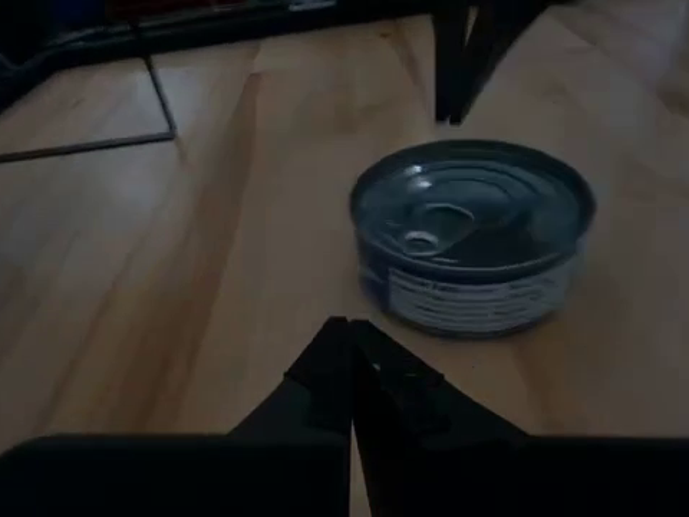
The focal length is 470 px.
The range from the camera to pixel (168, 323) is 18.4 centimeters.
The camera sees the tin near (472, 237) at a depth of 15.7 centimeters.
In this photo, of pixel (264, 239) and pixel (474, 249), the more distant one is pixel (264, 239).
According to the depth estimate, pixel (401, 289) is 15.9 centimeters from the camera.
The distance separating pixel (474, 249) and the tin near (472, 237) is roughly 0.6 centimeters.
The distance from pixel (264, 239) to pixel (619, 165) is 17.9 centimeters.
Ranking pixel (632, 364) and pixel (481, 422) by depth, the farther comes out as pixel (632, 364).
